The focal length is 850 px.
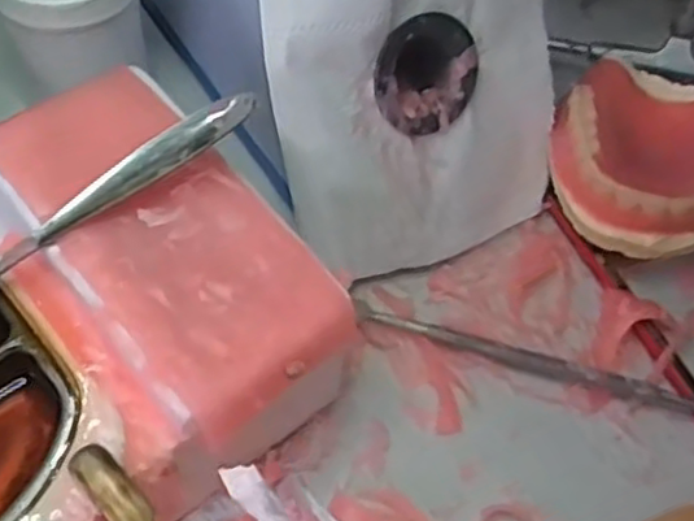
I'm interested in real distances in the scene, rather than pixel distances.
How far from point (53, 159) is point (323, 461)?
125 millimetres

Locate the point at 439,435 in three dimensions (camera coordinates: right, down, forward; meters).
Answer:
(0.030, 0.057, 0.280)

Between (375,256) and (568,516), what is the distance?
0.103 meters

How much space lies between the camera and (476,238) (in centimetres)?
31.7

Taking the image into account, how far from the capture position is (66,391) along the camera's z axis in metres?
0.220

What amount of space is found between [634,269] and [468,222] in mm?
64

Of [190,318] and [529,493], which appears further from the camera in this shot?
[529,493]

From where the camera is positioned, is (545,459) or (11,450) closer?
(11,450)

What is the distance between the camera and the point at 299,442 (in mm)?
273

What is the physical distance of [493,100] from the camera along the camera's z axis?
301mm

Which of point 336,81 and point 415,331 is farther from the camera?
point 415,331

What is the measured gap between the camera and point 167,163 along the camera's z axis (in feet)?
0.765

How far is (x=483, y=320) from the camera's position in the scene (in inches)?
12.12

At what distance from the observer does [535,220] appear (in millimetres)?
331

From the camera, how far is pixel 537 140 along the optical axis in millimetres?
319

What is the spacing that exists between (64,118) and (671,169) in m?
0.198

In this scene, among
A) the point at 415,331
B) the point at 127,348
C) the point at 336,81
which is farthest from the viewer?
the point at 415,331

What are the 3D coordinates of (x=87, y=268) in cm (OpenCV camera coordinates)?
(-7.0, 0.2, 22.6)

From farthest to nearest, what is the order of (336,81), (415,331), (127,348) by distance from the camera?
(415,331), (336,81), (127,348)

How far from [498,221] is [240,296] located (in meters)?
0.128

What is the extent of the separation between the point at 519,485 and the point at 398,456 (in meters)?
0.039

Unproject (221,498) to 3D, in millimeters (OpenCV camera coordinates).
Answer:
(-39, 73, 259)

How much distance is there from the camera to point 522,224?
32.8cm
